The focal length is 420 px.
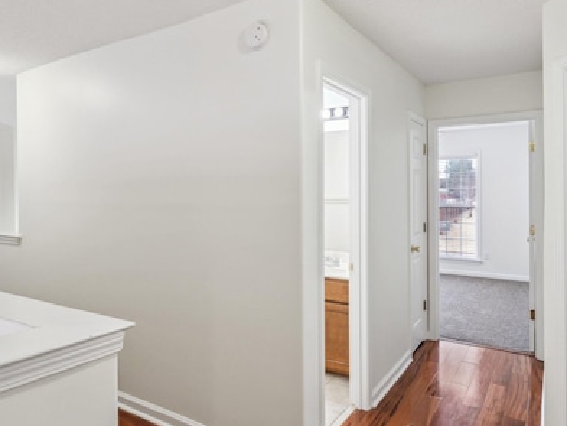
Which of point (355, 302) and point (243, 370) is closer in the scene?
point (243, 370)

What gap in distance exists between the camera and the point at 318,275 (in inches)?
84.0

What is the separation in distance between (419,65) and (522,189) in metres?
3.96

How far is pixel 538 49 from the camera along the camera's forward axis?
9.50 ft

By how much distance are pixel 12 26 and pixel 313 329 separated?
8.18ft

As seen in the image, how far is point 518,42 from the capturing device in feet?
9.07

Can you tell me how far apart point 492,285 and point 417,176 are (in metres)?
3.26

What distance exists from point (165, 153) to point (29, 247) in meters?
1.72

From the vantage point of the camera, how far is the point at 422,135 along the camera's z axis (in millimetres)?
3835

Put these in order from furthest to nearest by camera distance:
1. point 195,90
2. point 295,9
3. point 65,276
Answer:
point 65,276 > point 195,90 > point 295,9

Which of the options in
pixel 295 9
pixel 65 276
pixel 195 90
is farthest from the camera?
pixel 65 276

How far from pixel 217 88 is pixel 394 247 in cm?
180

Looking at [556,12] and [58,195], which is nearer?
[556,12]

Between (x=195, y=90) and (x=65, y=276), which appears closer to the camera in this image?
(x=195, y=90)

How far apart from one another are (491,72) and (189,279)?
2988 millimetres

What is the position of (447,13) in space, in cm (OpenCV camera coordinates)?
(93, -113, 231)

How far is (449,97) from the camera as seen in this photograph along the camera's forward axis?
3.82 meters

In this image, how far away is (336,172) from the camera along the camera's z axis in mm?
3626

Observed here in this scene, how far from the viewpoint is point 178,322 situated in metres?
2.48

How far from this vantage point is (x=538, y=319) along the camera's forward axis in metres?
3.61

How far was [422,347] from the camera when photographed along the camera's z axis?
3891 mm

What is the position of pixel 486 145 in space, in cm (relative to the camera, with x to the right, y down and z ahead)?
(318, -107, 648)

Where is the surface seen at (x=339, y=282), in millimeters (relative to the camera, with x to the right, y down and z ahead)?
(417, 506, 3122)
